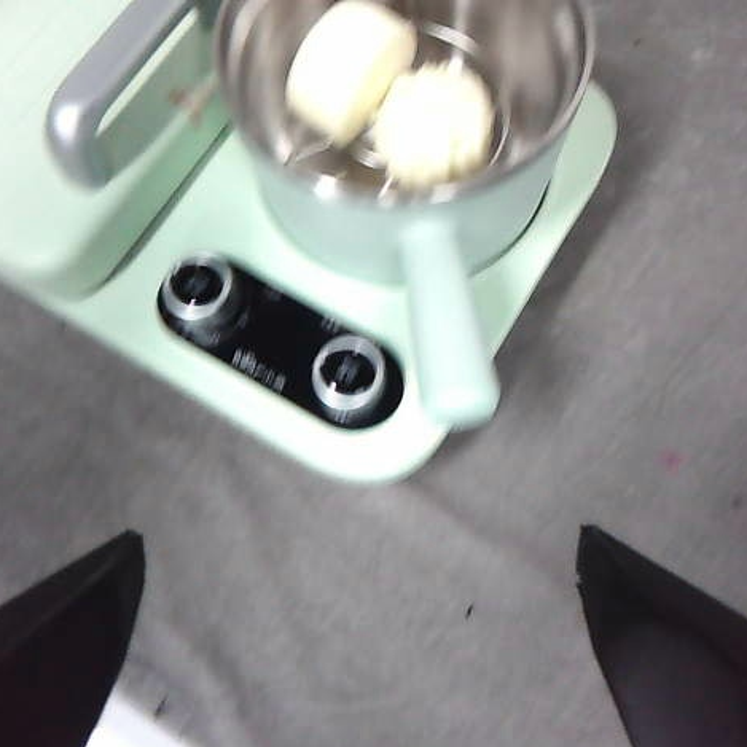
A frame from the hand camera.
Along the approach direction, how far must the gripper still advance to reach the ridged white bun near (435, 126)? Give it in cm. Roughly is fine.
about 22cm
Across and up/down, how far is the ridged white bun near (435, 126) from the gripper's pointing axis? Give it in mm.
32mm to the right; 62mm up
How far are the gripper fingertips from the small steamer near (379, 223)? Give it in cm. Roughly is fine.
about 19cm
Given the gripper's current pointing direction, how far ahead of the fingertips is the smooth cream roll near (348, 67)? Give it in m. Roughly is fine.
about 0.23m
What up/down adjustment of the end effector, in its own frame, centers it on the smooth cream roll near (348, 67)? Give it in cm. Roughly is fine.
9cm up
